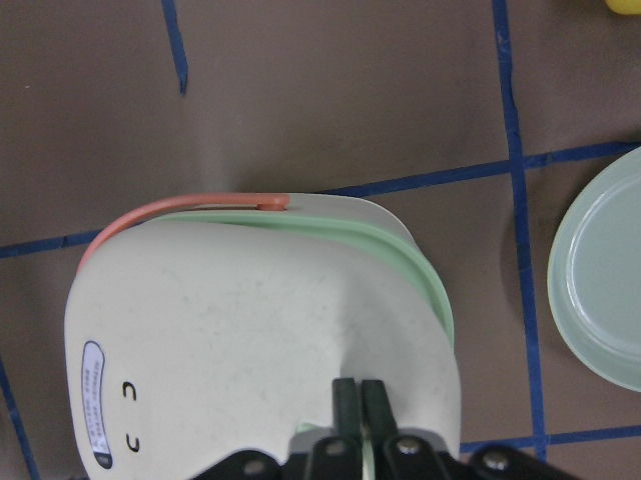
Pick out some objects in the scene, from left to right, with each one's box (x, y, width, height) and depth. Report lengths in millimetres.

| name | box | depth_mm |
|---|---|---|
| light green plate | [154, 210, 300, 135] | 219 |
| light green plate | [548, 149, 93, 242] | 356 |

